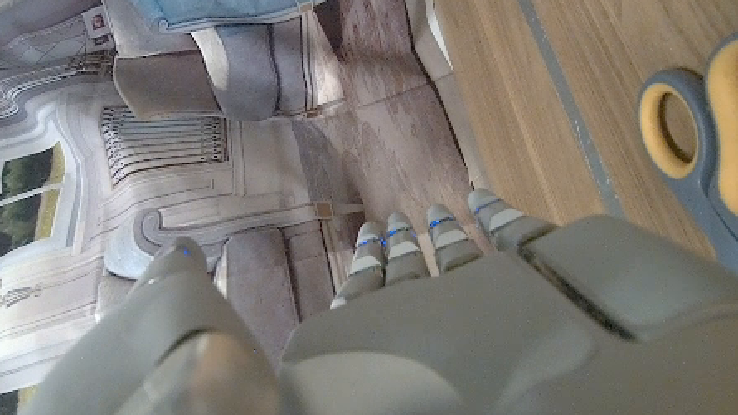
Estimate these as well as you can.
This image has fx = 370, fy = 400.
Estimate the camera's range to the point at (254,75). 0.625 m.
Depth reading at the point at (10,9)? 0.663 m.
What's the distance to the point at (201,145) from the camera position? 0.534 m.
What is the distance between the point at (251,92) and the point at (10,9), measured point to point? 0.537 m.
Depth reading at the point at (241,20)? 0.615 m.
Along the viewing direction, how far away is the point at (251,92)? 0.623 m.
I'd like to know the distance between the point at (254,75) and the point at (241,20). 0.089 m.
